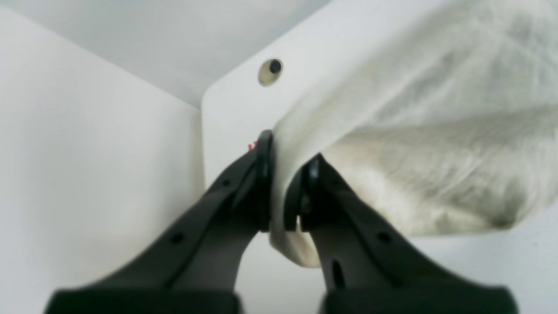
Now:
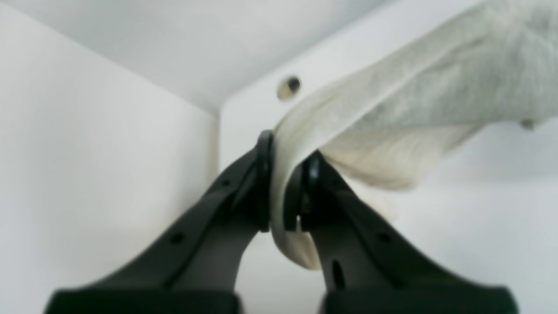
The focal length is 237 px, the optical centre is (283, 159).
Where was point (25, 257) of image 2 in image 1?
out of view
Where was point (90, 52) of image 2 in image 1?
[62, 39]
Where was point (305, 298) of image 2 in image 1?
[295, 285]
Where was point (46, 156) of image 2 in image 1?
[15, 149]
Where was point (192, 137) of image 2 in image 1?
[175, 130]
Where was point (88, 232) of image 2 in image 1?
[64, 230]
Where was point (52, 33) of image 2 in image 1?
[20, 19]
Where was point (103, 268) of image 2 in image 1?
[82, 267]
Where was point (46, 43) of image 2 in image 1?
[13, 29]
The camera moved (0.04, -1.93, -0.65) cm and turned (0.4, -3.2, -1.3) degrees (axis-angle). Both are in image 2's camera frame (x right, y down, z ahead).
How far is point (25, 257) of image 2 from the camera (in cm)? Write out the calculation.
In image 1: out of view, so can't triangulate
Depth by eye ≈ 39.4 cm
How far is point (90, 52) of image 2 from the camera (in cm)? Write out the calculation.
In image 1: (62, 39)
Lens distortion: small
Corrected for the turn = (62, 39) rotated by (-0.4, 3.2, 1.3) degrees = (89, 42)
Disparity in y = 42 − 52 = -10 px
Pixels from centre = 42 − 159 = -117 px
Depth = (focal length × move down − pixels from centre × move ahead) / disparity = (237 × (-1.93) − (-117) × (-0.65)) / (-10) = (-457.41 − 76.05) / (-10) = -533.46 / (-10) = 53.3 cm
